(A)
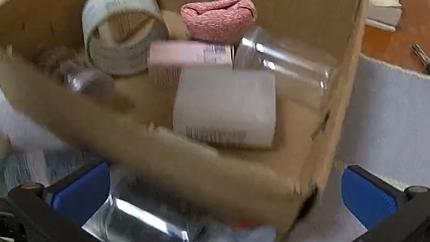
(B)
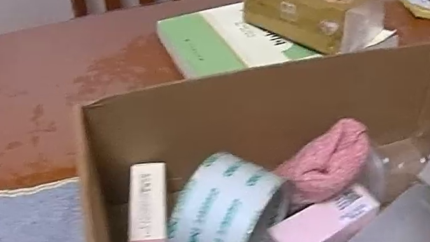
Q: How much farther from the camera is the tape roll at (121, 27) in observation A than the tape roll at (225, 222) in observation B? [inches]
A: 3.5 in
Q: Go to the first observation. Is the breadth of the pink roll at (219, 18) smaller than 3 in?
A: Yes
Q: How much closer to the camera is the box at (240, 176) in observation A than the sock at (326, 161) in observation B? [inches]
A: 4.7 in
